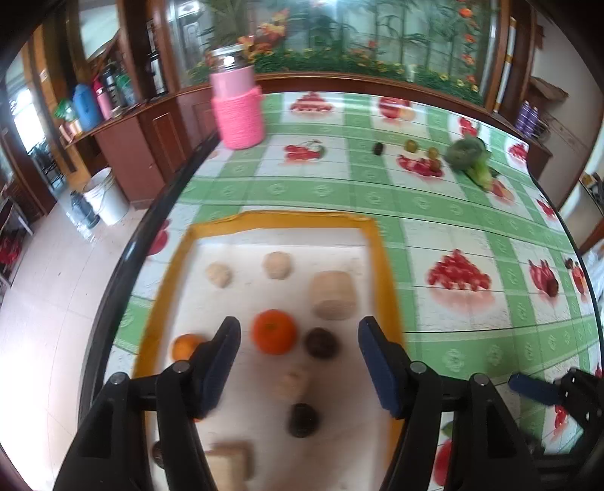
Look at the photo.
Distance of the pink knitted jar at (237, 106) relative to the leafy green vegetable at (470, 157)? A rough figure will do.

397mm

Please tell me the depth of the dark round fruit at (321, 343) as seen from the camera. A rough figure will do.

164mm

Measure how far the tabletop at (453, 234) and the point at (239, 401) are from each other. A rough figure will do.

294mm

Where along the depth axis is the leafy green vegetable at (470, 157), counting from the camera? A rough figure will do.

291mm

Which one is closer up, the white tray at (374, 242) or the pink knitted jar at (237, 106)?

the white tray

